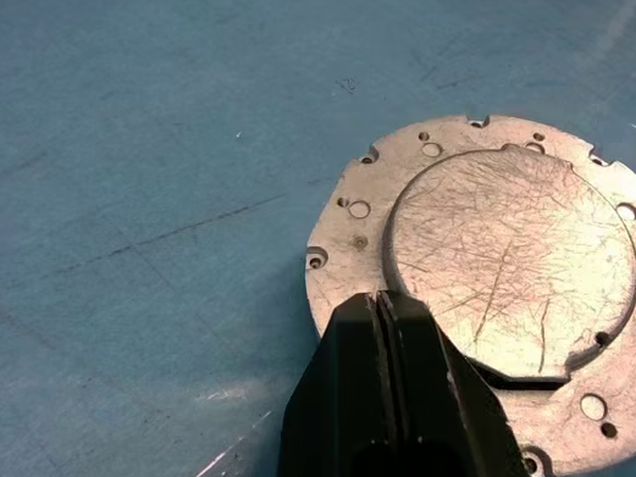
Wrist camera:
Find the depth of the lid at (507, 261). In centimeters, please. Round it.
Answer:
10 cm from the camera.
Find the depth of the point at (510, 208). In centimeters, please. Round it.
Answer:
11 cm from the camera.
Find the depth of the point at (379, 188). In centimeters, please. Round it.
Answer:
12 cm from the camera.
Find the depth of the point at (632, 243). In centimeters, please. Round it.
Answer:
11 cm from the camera.
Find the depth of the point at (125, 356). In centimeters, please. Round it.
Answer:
12 cm from the camera.
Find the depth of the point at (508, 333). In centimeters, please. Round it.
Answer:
10 cm from the camera.
